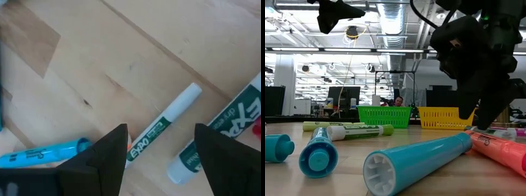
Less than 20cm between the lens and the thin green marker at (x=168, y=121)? yes
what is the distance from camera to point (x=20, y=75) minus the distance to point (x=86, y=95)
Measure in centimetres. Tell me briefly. 2.8cm more distance.
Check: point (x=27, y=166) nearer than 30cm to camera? yes
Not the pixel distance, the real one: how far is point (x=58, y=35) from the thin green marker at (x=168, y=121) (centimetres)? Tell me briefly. Just about 11.4cm.
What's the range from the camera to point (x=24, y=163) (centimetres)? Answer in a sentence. Point (x=24, y=163) sits about 18.5cm away.
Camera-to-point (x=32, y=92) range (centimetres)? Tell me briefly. Close to 18.1cm.
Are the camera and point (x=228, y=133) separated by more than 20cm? no
